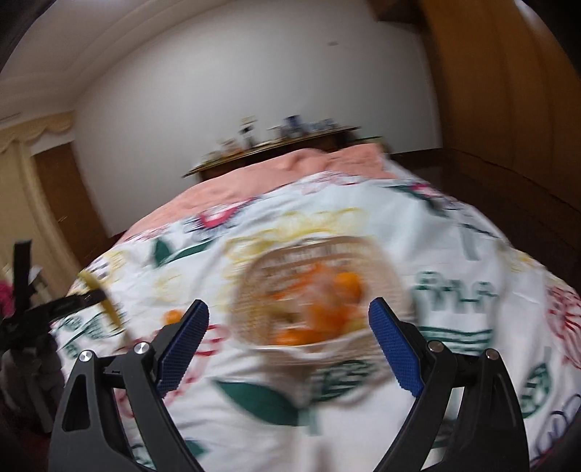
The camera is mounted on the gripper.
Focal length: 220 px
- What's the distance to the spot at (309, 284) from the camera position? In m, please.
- 0.233 m
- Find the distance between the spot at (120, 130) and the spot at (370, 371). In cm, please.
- 370.4 cm
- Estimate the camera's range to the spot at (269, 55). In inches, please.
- 79.2 in
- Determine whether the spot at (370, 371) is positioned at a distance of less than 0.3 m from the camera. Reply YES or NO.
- YES
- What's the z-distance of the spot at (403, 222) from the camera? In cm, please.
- 28.8 cm
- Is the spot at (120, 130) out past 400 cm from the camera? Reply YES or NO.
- NO
